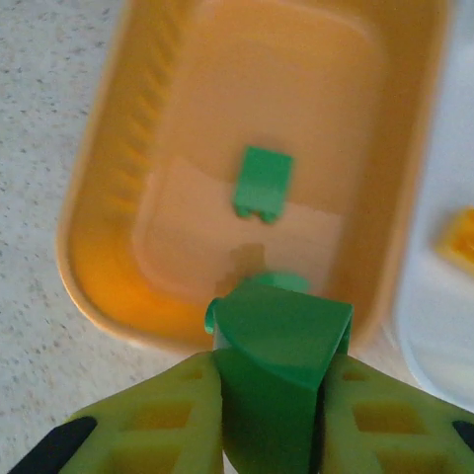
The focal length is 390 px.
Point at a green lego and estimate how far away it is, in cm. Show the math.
Position in the image: (266, 170)
Endpoints: (256, 213), (271, 151)
Size in the image = √((271 − 256)² + (213 − 151)²) = 64 px
Actual size ≈ 3.9 cm
Distance from the camera = focal length × actual size ÷ size in the image = 390 × 3.9 ÷ 64 = 23.8 cm
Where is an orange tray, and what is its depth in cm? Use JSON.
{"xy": [323, 83], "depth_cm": 25.7}
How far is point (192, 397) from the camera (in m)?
0.070
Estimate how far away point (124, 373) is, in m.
0.243
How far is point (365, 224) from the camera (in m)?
0.230
